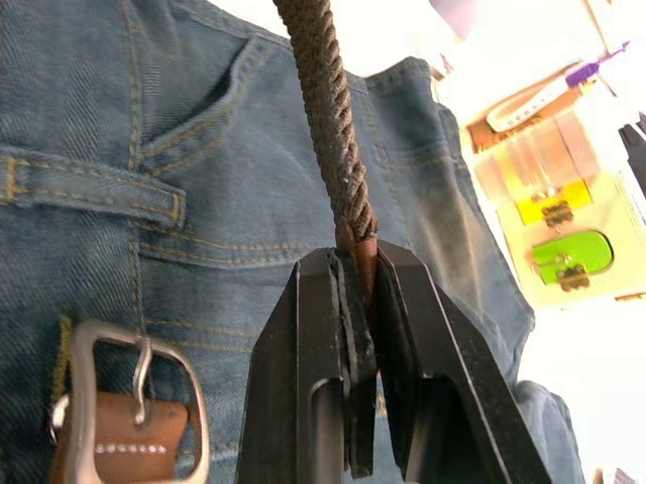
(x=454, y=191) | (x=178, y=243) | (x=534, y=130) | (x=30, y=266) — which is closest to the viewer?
(x=30, y=266)

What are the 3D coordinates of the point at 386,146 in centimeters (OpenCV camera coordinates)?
(5.1, -7.1, 30.5)

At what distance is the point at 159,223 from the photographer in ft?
0.439

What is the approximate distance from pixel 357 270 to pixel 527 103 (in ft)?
1.418

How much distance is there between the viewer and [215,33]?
0.654ft

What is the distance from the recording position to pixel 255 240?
6.65 inches

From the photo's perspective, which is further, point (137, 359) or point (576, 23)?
point (576, 23)

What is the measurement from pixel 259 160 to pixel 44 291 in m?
0.109

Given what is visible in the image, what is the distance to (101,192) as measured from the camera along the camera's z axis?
0.396ft

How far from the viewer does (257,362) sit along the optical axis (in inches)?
2.46

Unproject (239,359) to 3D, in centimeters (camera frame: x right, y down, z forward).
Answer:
(-3.0, 4.4, 14.4)

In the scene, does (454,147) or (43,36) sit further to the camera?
(454,147)

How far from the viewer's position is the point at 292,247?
18.4 cm

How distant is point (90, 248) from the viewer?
0.382 feet

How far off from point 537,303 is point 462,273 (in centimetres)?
20.3

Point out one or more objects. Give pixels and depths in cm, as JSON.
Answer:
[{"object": "buckle", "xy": [132, 397], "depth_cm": 10.0}, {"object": "braided belt", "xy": [323, 112], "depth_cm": 8.1}]

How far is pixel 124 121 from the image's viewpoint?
0.137m

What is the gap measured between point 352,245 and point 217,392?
84 mm
